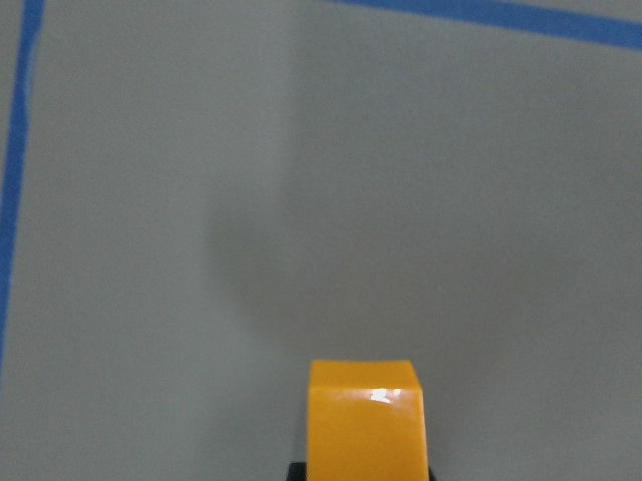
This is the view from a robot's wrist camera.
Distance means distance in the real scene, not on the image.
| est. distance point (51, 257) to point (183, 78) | 10.2 cm |
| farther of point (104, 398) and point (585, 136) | Point (104, 398) |
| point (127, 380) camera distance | 21.5 cm |
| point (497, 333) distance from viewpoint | 19.5 cm |
